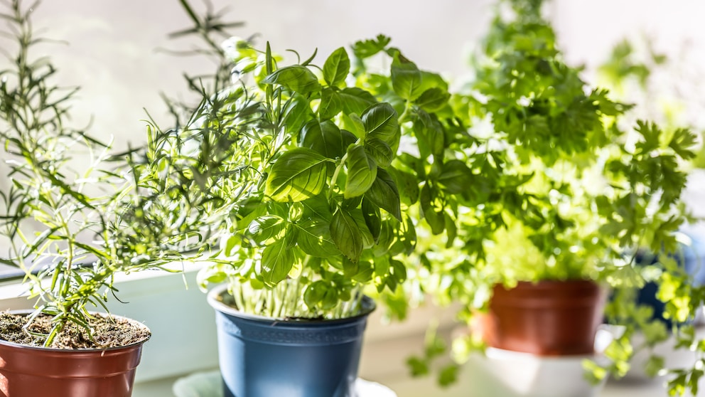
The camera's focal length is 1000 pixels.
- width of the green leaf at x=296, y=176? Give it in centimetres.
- 3.4 centimetres
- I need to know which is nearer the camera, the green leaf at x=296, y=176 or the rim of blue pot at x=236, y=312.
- the green leaf
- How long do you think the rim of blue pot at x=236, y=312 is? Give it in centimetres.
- 13.4 centimetres
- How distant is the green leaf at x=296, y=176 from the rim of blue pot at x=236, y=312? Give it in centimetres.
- 15.7 centimetres
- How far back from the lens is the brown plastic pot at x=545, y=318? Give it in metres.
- 1.045 metres
